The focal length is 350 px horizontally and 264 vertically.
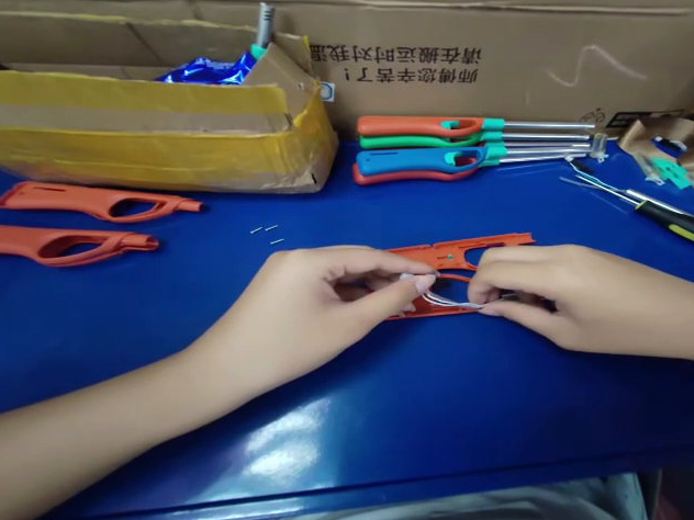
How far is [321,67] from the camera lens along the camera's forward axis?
12.17 inches

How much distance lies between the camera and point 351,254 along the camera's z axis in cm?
20.5

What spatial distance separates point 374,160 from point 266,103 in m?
0.120

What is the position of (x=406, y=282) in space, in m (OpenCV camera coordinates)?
(0.037, 0.018, 0.216)

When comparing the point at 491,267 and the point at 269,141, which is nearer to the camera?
the point at 491,267

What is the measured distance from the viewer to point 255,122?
248mm

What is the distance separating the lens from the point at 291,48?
266 mm

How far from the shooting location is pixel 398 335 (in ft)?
0.811

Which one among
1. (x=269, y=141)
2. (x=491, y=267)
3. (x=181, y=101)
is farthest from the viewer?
(x=269, y=141)

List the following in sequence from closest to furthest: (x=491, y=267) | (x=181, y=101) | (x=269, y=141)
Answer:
(x=491, y=267)
(x=181, y=101)
(x=269, y=141)

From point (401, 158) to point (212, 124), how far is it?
0.156m

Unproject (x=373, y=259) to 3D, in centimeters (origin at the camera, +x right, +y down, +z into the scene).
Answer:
(1.6, -0.1, 21.1)

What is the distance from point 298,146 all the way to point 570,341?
0.261 meters

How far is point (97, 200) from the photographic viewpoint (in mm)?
356

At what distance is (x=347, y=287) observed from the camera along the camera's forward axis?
24.6 centimetres

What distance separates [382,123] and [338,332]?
10.47 inches

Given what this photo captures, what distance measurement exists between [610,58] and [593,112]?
0.080 metres

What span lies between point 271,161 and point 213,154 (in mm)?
40

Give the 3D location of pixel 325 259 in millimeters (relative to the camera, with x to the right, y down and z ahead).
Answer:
(-10, -1, 197)

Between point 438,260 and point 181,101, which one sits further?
point 438,260

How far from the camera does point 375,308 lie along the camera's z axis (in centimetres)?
20.5

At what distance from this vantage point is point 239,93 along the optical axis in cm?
22.4
